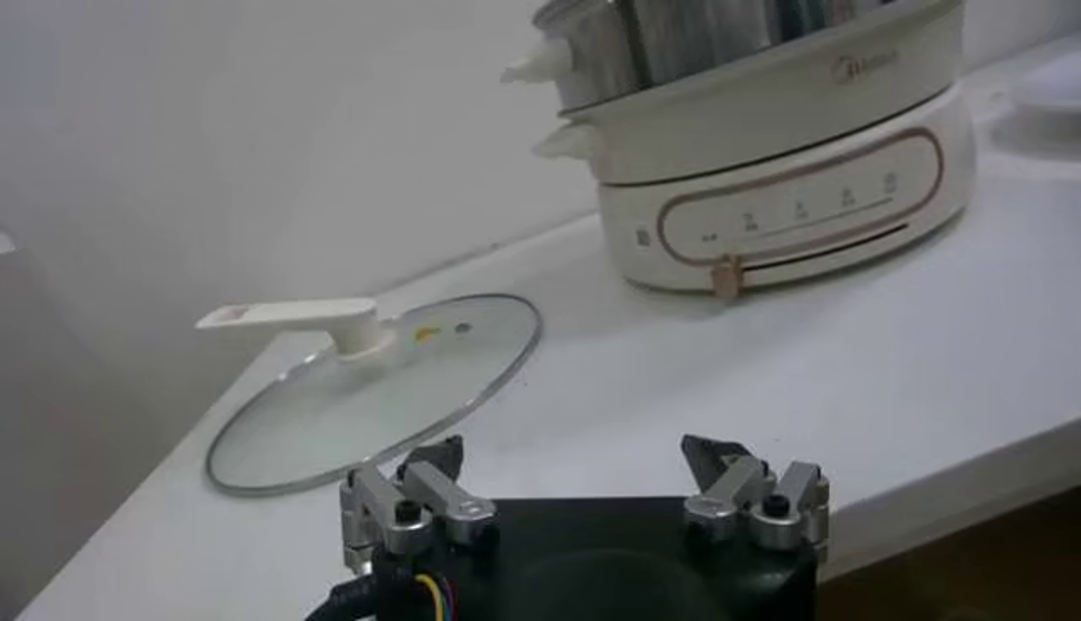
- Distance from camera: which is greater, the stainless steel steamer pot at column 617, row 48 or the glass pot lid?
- the glass pot lid
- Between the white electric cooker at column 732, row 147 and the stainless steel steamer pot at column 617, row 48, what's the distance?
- 9.4 centimeters
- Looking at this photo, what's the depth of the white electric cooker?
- 33.1 centimeters
